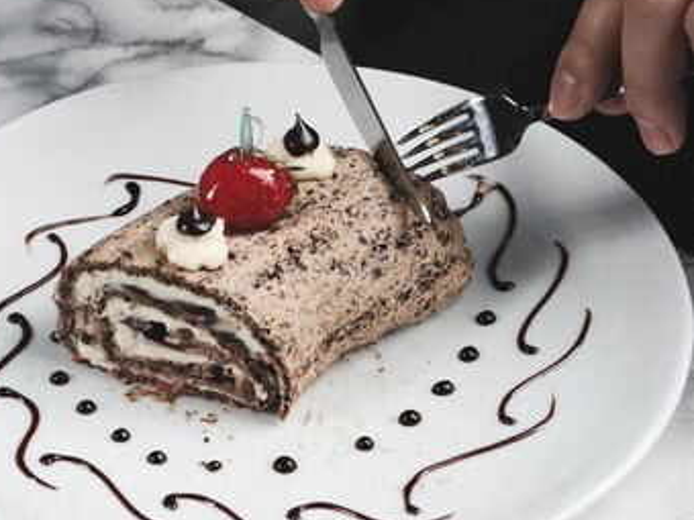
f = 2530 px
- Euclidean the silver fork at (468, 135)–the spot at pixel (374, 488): 6 inches.
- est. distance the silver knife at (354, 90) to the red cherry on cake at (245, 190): 2 inches.
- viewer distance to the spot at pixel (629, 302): 31 inches.
